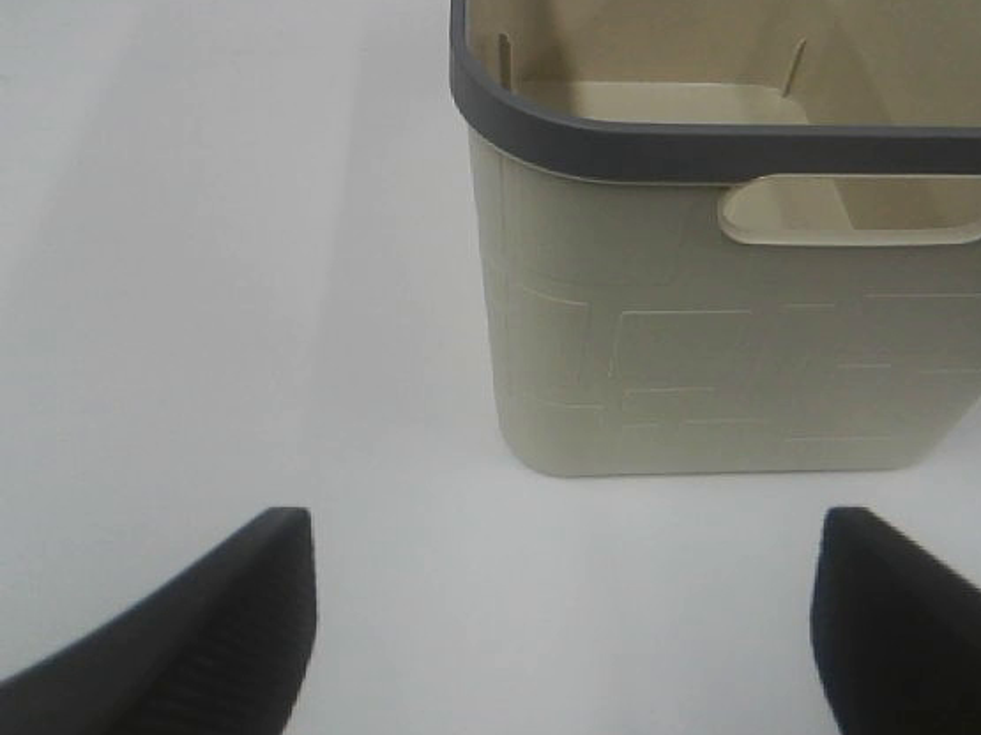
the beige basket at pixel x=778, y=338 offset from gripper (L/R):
right: 7.8 cm
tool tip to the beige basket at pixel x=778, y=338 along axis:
18.5 cm
